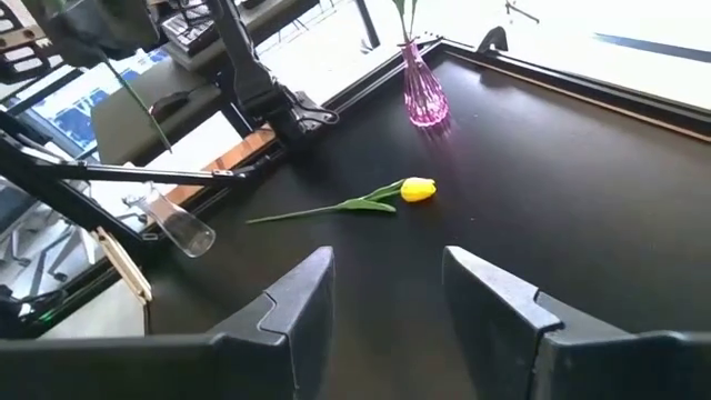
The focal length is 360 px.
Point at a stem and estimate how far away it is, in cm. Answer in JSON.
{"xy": [331, 207], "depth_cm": 57.9}
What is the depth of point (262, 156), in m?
0.737
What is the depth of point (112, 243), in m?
0.610
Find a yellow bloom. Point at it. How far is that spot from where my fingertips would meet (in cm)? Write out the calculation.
Where the fingertips would meet: pixel (397, 262), depth ≈ 10.9 cm
Yellow bloom: pixel (418, 189), depth ≈ 51.5 cm
Forward = object depth − fingertip depth = 51.5 − 10.9 = 40.6 cm
Right of the fingertips ≈ 6.9 cm
Down from the fingertips ≈ -3.5 cm
Distance = √(forward² + right² + down²) = √(40.6² + 6.9² + (-3.5)²) = 41.3 cm
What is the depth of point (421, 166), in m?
0.567
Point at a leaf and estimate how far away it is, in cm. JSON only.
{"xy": [357, 203], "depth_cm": 55.6}
